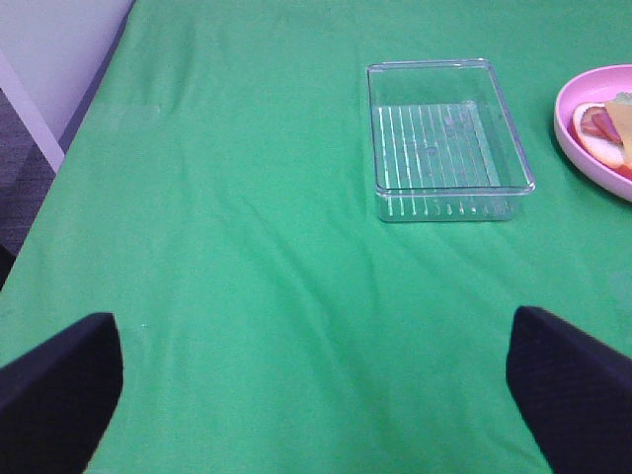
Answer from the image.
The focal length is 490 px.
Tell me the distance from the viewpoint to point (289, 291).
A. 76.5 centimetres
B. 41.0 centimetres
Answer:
B
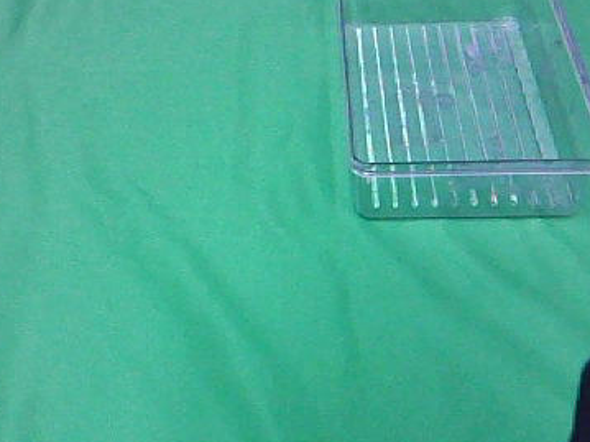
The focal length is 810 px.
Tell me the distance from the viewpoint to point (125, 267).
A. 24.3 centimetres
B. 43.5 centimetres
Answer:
B
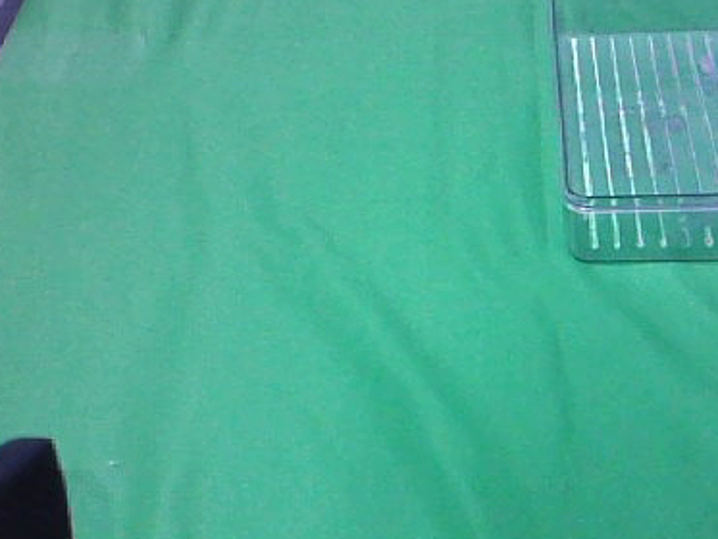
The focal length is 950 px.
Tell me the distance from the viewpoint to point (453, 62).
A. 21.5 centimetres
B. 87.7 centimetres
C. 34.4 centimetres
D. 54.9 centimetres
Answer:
D
